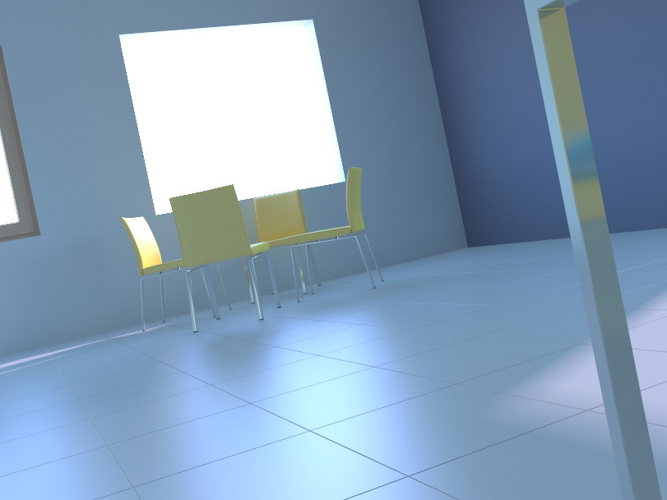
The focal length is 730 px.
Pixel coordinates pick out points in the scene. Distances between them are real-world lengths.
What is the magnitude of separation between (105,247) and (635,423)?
456 centimetres

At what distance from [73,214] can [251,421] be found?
3.57m

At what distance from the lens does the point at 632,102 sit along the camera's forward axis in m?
4.27

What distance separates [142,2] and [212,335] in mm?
2796

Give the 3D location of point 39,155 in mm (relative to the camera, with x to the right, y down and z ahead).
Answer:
(-1924, -615, 4706)

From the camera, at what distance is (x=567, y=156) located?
2.13ft

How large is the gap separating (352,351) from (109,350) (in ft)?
6.07

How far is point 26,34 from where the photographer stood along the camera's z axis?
4.72 metres

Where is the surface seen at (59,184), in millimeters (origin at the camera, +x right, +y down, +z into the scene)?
(-1804, -431, 4749)

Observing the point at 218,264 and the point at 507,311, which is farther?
the point at 218,264

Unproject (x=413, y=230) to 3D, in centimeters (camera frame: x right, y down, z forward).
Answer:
(63, -15, 582)

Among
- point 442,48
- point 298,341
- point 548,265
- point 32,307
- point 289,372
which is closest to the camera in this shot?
point 289,372

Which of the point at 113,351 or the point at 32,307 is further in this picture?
the point at 32,307

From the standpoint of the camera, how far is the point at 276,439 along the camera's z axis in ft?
4.70

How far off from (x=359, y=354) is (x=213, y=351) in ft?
2.90

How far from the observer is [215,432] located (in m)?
1.59

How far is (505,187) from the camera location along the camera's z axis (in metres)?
5.45

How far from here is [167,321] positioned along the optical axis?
4.68 metres

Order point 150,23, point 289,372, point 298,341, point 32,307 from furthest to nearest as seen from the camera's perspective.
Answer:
point 150,23, point 32,307, point 298,341, point 289,372

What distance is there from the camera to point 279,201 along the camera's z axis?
513 cm

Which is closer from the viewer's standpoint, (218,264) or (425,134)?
(218,264)

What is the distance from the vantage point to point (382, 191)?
5.73 metres

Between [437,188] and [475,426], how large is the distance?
4771 mm
